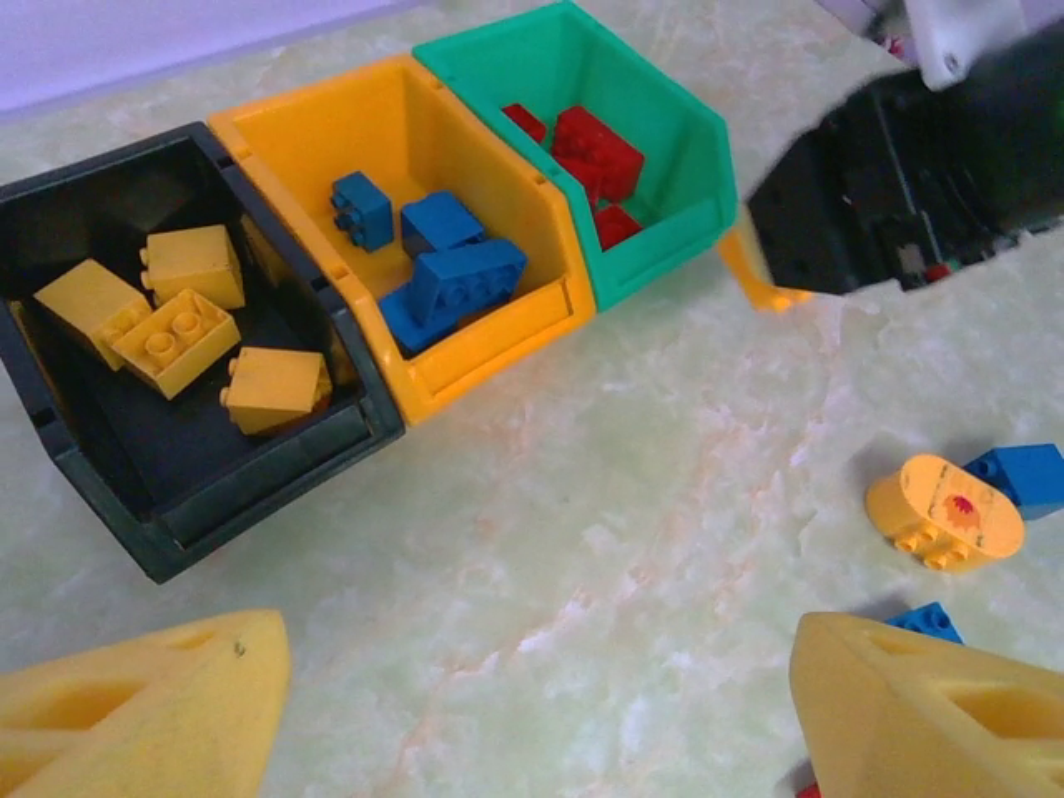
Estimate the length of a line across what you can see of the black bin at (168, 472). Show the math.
Actual size: about 18.4 cm
Opposite edges: (66, 167), (277, 508)
Size in the image = sqrt((277 - 66)^2 + (508 - 167)^2) = 401 px
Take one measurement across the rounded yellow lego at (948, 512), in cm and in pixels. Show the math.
Actual size: about 4.9 cm
Opposite edges: (919, 559), (971, 476)
Size in the image = sqrt((971 - 919)^2 + (559 - 476)^2) = 98 px
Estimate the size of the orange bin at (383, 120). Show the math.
Actual size: about 18.2 cm
Opposite edges: (332, 78), (518, 358)
Size in the image = sqrt((518 - 332)^2 + (358 - 78)^2) = 336 px
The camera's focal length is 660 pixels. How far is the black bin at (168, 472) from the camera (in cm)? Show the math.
Depth = focal length * actual size / size in the image = 660 * 18.4 / 401 = 30.3 cm
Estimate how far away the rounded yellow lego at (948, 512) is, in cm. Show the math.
Depth = focal length * actual size / size in the image = 660 * 4.9 / 98 = 33.0 cm
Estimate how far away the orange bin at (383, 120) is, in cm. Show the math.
Depth = focal length * actual size / size in the image = 660 * 18.2 / 336 = 35.8 cm
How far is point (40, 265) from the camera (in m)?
0.31
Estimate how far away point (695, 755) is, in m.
0.28
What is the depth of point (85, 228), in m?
0.31
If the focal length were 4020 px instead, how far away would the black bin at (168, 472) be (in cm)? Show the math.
Depth = focal length * actual size / size in the image = 4020 * 18.4 / 401 = 184.5 cm
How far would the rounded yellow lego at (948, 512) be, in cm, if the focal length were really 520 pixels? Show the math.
Depth = focal length * actual size / size in the image = 520 * 4.9 / 98 = 26.0 cm
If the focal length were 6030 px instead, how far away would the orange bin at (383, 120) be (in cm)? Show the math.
Depth = focal length * actual size / size in the image = 6030 * 18.2 / 336 = 326.6 cm
